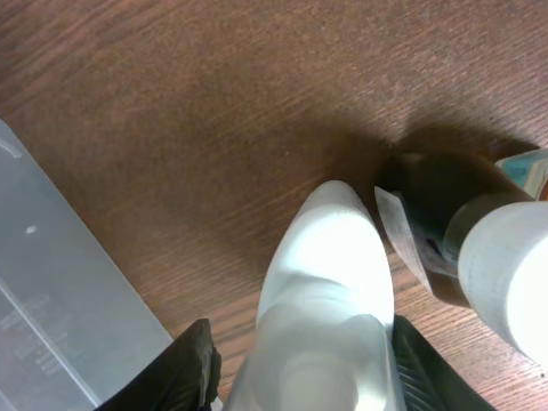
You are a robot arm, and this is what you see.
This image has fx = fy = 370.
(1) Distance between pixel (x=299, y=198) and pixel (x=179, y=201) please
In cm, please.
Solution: 5.9 cm
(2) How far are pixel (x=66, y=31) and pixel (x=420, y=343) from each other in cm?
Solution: 19.6 cm
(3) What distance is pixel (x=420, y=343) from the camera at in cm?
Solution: 7.6 cm
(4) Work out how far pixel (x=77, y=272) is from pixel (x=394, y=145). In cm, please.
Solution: 15.3 cm
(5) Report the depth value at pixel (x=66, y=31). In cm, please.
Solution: 17.5 cm
